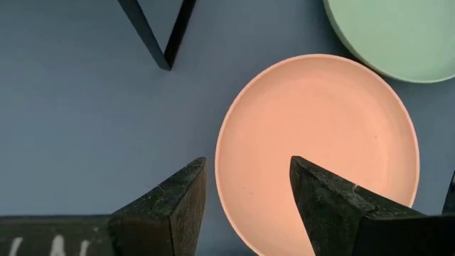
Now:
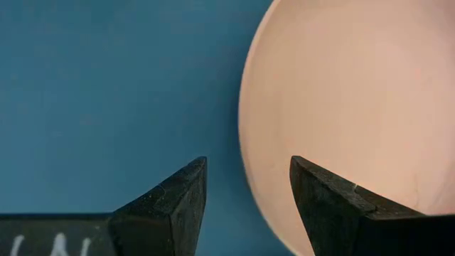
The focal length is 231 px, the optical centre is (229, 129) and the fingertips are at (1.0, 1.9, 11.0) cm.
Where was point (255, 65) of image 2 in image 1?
[231, 127]
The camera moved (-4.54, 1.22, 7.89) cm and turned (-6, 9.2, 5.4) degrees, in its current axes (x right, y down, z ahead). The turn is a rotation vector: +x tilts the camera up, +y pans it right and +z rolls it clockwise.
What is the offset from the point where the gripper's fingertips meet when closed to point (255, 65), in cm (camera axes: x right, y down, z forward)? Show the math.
Match in image 1: (231, 127)
Lens distortion: small
Corrected for the turn = (231, 127) rotated by (6, -9.2, -5.4) degrees = (192, 104)
Shift in x = 192 − 255 = -63 px
Pixels from centre = 192 − 229 = -37 px
Depth = (focal length × move right − pixels from centre × move ahead) ÷ shift = (231 × (-4.54) − (-37) × 7.89) ÷ (-63) = (-1048.74 − (-291.93)) ÷ (-63) = -756.81 ÷ (-63) = 12.0 cm
Right of the camera = (x − centre x) × depth ÷ focal length = (255 − 229) × 12.0 ÷ 231 = 1.4 cm
Down from the camera = (y − centre y) × depth ÷ focal length = (65 − 129) × 12.0 ÷ 231 = -3.3 cm
Offset = (right, down, depth) − fingertips = (1.4, -3.3, 12.0) − (1.0, 1.9, 11.0) = (0.4, -5.2, 1.0) cm
Between the fingers? no
